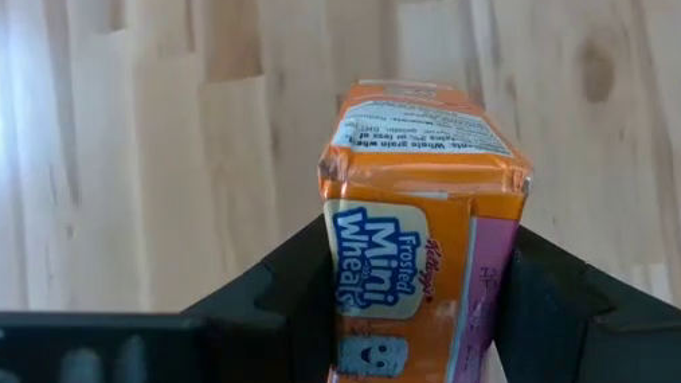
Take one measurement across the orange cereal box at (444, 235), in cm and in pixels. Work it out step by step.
Physical size ≈ 3.4 cm
Endpoints: (328, 235), (515, 235)
Apparent size = 515 - 328 = 187 px
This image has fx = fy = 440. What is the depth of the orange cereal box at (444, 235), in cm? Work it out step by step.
Distance = focal length × physical size / apparent size = 440 × 3.4 / 187 = 8.0 cm
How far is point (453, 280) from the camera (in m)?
0.08
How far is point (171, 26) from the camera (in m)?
0.28
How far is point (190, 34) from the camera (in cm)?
28.2
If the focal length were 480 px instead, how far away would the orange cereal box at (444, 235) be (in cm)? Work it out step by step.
Distance = focal length × physical size / apparent size = 480 × 3.4 / 187 = 8.7 cm
